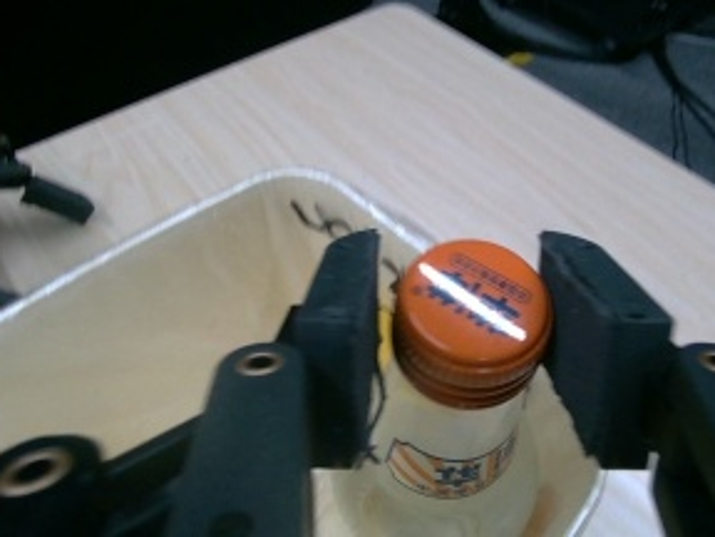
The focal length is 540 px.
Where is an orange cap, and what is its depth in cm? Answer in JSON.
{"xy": [472, 316], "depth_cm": 8.6}
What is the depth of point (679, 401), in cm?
6.7
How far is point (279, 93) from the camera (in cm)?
47.4
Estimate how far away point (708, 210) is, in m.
0.406
